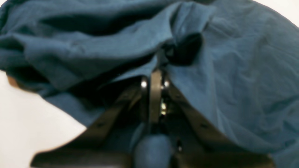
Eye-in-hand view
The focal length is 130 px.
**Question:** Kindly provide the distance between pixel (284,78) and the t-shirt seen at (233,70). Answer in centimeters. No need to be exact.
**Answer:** about 9 centimeters

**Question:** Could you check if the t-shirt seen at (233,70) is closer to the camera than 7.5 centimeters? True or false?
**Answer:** false

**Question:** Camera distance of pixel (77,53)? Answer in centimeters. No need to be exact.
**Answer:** about 9 centimeters

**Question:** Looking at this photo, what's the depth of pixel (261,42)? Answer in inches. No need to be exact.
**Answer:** about 7 inches

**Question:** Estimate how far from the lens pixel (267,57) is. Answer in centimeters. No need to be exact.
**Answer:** about 19 centimeters

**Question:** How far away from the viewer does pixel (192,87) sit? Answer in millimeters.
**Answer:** about 132 millimeters

